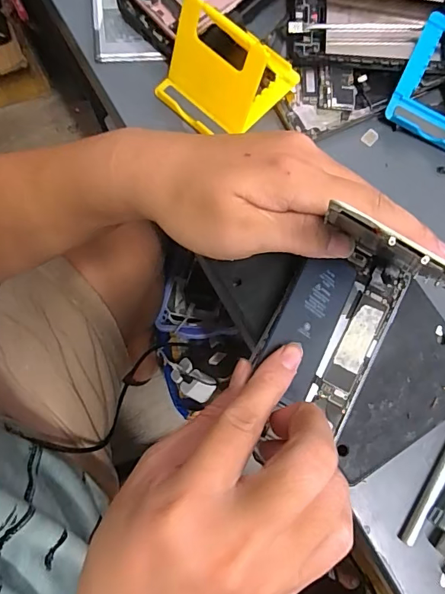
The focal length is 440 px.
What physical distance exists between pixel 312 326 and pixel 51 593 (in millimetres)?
275

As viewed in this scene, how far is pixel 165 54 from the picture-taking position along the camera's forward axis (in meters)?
0.32

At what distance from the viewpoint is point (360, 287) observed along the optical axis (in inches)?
10.71

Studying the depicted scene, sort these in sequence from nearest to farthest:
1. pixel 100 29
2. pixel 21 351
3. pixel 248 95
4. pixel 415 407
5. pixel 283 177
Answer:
1. pixel 283 177
2. pixel 415 407
3. pixel 248 95
4. pixel 100 29
5. pixel 21 351

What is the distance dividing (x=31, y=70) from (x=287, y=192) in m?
1.06

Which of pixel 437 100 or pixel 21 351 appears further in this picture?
pixel 21 351

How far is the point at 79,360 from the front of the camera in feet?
1.71

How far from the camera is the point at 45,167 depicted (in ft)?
0.92

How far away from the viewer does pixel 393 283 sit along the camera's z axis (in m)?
0.27

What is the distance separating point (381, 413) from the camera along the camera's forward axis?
0.25 meters

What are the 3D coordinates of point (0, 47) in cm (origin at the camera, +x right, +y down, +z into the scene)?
(-45.3, -52.4, 100.2)

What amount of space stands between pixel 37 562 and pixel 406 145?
405 mm

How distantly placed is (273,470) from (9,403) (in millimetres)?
397

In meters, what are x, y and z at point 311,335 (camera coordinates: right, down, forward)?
(0.055, 0.023, 0.252)

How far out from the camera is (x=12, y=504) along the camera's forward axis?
326 millimetres

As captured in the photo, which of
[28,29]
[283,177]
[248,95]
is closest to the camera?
[283,177]

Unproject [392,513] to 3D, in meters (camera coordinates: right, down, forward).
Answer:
(0.105, 0.131, 0.254)

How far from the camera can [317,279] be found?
25.5 centimetres

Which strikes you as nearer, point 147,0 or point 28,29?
point 147,0

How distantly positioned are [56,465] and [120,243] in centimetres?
24.0

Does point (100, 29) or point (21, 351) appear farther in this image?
point (21, 351)

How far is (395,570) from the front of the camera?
0.25 metres

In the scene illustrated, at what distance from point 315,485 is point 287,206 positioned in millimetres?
131
